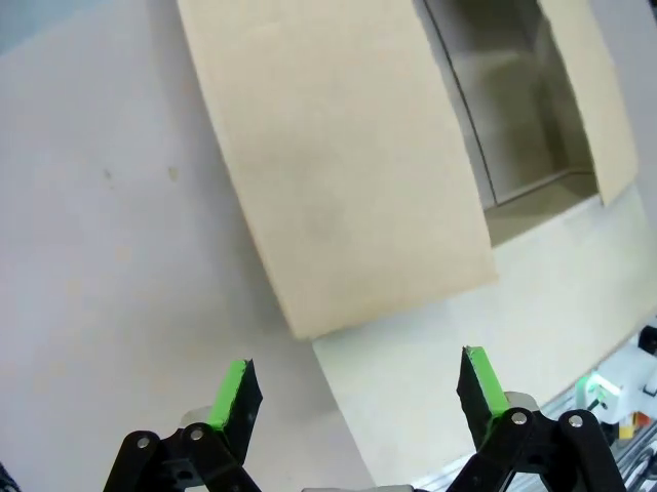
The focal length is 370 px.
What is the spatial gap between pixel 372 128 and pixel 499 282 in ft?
0.466

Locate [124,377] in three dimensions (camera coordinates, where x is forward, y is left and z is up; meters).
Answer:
(0.298, 0.198, -0.106)

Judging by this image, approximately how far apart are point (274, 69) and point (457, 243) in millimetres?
142

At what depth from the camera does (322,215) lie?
0.201 m

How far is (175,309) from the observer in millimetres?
300

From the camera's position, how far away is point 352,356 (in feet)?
0.759

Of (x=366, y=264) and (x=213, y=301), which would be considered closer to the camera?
(x=366, y=264)

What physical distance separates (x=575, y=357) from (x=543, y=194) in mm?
167

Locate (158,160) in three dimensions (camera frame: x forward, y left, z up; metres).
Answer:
(0.275, 0.147, 0.087)

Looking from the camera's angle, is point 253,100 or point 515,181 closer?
point 253,100

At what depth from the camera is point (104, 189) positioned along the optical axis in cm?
26.7

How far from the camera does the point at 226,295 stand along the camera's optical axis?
31.0cm

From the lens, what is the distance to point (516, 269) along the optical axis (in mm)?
251

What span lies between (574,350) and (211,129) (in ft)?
1.154

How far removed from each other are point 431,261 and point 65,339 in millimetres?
323

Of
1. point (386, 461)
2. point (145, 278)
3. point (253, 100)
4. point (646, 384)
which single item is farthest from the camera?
point (646, 384)

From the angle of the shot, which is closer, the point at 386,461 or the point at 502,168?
the point at 386,461

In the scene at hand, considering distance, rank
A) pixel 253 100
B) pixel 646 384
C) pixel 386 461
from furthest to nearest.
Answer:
pixel 646 384 > pixel 386 461 > pixel 253 100

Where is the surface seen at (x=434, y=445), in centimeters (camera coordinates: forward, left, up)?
(23.6, -7.0, -12.8)

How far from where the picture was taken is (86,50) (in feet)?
0.780

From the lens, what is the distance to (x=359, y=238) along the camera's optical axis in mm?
204

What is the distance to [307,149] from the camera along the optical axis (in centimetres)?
19.4

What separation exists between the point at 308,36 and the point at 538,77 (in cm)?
30.4
